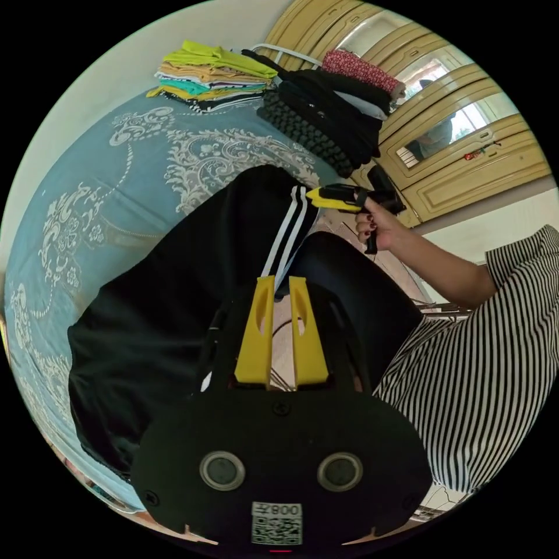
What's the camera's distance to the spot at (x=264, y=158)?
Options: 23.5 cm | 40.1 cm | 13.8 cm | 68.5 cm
40.1 cm
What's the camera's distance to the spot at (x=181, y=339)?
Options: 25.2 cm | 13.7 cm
25.2 cm
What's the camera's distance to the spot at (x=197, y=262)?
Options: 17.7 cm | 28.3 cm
28.3 cm
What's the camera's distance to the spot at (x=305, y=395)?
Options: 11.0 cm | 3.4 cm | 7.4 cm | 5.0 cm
5.0 cm
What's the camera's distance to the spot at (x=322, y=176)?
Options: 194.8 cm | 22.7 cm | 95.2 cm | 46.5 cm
46.5 cm
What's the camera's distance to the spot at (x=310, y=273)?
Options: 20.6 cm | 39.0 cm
39.0 cm
